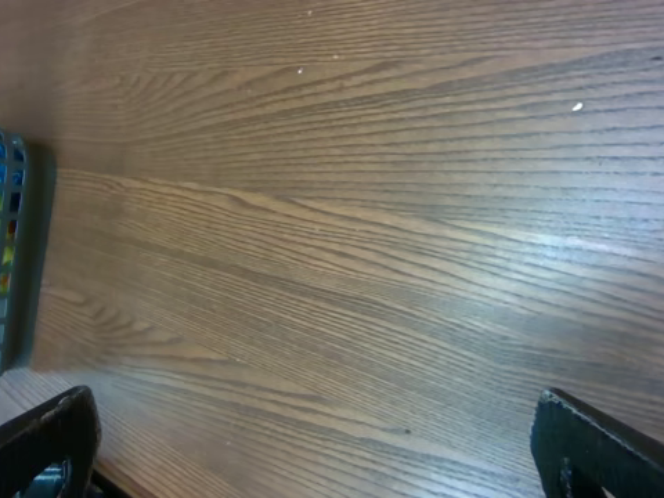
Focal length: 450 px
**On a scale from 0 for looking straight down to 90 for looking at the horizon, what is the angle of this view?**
30 degrees

